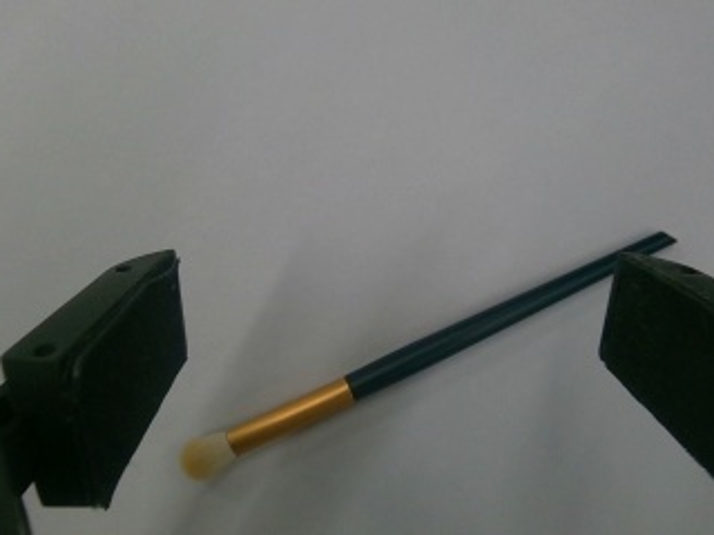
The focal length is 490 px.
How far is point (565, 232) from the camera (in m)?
0.149
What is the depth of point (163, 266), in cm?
9.0
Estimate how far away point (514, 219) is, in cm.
14.9
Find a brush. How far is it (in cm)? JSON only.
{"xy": [217, 449], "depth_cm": 12.5}
